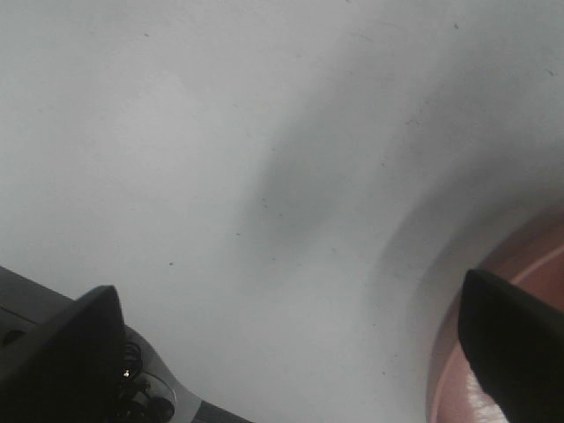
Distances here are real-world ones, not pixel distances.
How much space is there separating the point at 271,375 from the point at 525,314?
161 mm

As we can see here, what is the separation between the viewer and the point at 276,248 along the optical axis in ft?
0.70

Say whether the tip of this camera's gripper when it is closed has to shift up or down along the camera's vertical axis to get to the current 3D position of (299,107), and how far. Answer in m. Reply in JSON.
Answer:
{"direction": "up", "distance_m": 0.070}

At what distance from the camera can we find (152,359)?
0.758 feet

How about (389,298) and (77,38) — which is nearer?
(77,38)

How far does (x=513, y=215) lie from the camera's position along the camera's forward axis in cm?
20.8

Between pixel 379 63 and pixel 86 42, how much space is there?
0.12 metres

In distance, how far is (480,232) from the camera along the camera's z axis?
0.691 feet

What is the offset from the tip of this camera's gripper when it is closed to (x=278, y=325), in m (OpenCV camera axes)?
(-0.002, 0.035, 0.104)

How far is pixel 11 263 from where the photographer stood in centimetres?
21.7

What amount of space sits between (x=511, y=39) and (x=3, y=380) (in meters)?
0.20

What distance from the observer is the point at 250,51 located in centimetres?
18.6

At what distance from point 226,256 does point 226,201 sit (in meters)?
0.03

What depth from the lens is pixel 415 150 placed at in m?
0.20

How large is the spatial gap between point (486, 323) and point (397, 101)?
0.11m

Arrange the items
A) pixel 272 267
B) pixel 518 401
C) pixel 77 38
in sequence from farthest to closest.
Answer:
pixel 272 267, pixel 77 38, pixel 518 401

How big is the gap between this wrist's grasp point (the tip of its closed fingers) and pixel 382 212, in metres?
0.10

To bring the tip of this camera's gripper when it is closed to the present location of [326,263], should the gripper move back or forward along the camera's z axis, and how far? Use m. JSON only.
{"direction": "forward", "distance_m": 0.094}

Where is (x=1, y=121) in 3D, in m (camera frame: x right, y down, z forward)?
(-0.123, -0.033, 0.195)

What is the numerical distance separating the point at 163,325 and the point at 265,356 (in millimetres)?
55

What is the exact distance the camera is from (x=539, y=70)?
7.44 inches

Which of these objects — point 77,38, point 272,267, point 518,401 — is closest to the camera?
point 518,401

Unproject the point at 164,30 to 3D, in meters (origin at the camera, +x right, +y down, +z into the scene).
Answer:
(-0.049, -0.068, 0.184)

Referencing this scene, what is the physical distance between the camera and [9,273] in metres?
0.23

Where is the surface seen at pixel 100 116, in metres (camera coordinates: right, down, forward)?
(-0.080, -0.034, 0.194)

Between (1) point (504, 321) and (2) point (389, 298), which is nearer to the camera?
(1) point (504, 321)
